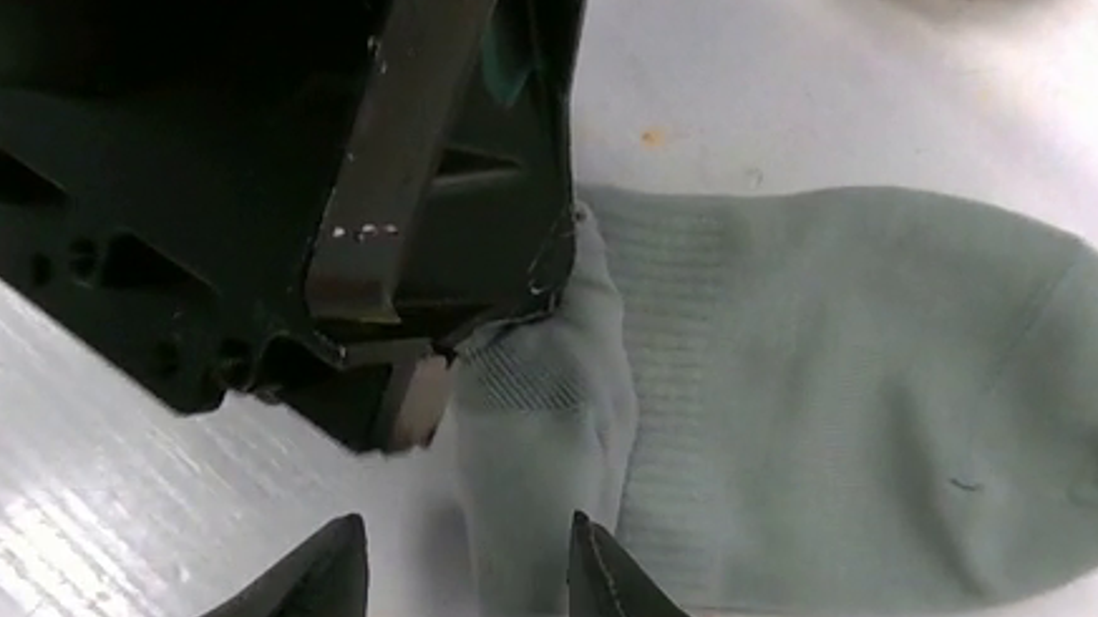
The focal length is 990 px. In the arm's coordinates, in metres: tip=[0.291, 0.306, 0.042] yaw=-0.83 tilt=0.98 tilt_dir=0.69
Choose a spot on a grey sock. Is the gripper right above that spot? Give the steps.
Grey sock: pixel (900, 389)
Where the gripper would land: (460, 542)
Offset right in the picture ≈ 0.081 m
Offset up in the picture ≈ 0.028 m
Picture right, in the arm's axes = (cos(yaw), sin(yaw)) = (cos(-0.83), sin(-0.83)) = (0.675, -0.738)
Picture up, in the arm's axes = (-sin(yaw), cos(yaw)) = (0.738, 0.675)
Move = offset right × picture right + offset up × picture up = 0.081 × (0.675, -0.738) + 0.028 × (0.738, 0.675) = (0.075, -0.041) m
New position = tip + move = (0.291, 0.306) + (0.075, -0.041) = (0.366, 0.265) m
Distance to move = √(0.075² + (-0.041)²) = 0.085 m
Lined up (within 0.02 m)? 0.085 ≥ 0.02, so no
